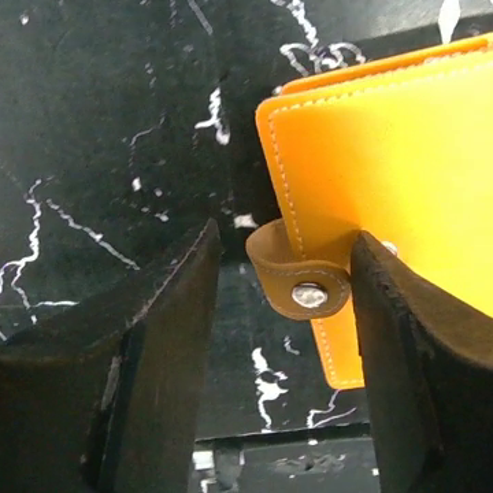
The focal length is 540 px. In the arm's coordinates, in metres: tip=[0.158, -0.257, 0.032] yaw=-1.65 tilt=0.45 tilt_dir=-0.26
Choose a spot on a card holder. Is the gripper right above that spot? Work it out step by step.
Card holder: pixel (422, 149)
Going straight down, the gripper lands at: (280, 232)
Offset right in the picture ≈ 0.036 m
Offset up in the picture ≈ 0.028 m
Picture right, in the arm's axes = (cos(yaw), sin(yaw)) = (cos(-1.65), sin(-1.65)) = (-0.079, -0.997)
Picture up, in the arm's axes = (-sin(yaw), cos(yaw)) = (0.997, -0.079)
Move = offset right · picture right + offset up · picture up = 0.036 · (-0.079, -0.997) + 0.028 · (0.997, -0.079) = (0.025, -0.038) m
Target = tip + move = (0.158, -0.257) + (0.025, -0.038) = (0.183, -0.295) m
Length of the move = √(0.025² + (-0.038)²) = 0.045 m
Lined up (within 0.02 m)? 0.045 ≥ 0.02, so no
